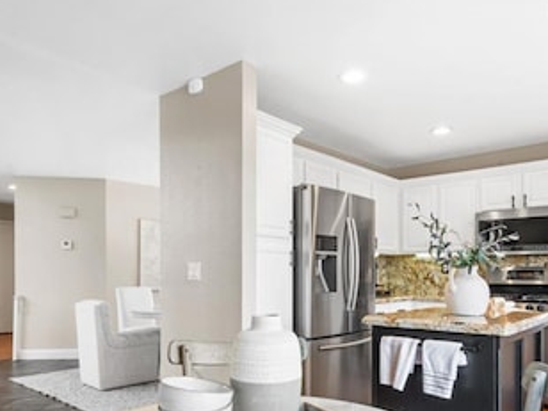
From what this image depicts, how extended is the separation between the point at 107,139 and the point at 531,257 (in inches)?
171

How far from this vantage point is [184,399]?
88cm

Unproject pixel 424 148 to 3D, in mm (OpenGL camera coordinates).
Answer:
(1537, 549, -4838)

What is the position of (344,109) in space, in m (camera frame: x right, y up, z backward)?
(0.56, 0.72, -3.78)

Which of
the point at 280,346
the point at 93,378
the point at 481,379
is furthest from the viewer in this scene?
the point at 93,378

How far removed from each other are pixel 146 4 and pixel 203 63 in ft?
2.08

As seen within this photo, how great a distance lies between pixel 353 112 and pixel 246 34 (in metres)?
1.40

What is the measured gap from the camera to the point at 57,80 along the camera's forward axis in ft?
11.4

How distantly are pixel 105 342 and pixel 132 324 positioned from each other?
2.70ft

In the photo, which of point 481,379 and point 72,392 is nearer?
point 481,379

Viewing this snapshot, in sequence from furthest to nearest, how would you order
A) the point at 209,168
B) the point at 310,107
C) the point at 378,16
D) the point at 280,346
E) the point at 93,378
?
the point at 93,378 > the point at 310,107 > the point at 209,168 > the point at 378,16 > the point at 280,346

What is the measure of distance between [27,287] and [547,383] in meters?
7.01

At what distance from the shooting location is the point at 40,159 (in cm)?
583

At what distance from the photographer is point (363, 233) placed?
3.74 m

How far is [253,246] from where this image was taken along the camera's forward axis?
2888 millimetres

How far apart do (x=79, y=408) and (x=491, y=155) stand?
4.59m

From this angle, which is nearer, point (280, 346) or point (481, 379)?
point (280, 346)

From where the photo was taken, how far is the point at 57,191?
22.7 feet

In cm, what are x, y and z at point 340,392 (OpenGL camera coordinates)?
(49, -136, -325)

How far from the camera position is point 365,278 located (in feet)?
12.0

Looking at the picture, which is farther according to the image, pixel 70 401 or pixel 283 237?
pixel 70 401

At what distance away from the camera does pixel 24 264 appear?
677 centimetres

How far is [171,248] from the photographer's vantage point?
3.33m
